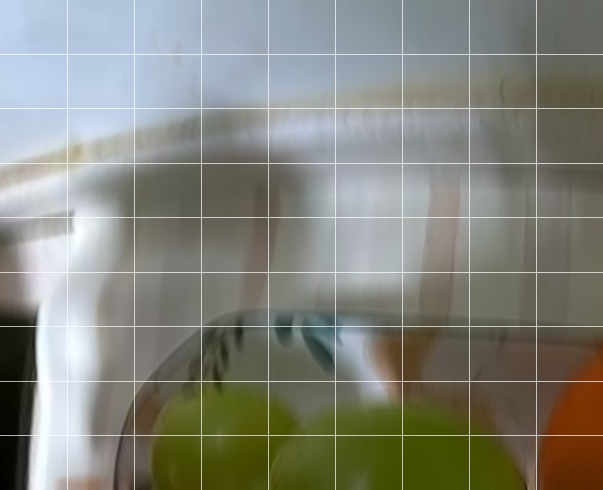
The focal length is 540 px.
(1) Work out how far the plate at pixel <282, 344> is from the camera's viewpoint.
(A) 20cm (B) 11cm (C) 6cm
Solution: A
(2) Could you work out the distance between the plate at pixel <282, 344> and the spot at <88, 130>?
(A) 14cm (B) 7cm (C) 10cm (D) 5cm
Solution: A
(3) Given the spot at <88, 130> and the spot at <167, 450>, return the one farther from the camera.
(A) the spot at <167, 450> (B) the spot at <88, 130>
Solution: B
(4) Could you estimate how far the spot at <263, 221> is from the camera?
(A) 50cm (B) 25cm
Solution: B
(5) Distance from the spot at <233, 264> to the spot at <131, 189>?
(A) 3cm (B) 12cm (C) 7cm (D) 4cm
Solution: C
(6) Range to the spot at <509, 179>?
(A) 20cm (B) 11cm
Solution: A
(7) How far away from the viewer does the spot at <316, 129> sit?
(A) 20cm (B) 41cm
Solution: A
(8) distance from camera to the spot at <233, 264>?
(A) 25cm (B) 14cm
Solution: A
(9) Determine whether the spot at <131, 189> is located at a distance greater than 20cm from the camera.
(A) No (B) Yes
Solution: B
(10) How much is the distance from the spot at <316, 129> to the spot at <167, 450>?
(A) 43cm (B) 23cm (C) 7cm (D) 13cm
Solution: D
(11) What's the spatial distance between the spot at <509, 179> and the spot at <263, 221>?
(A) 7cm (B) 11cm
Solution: B
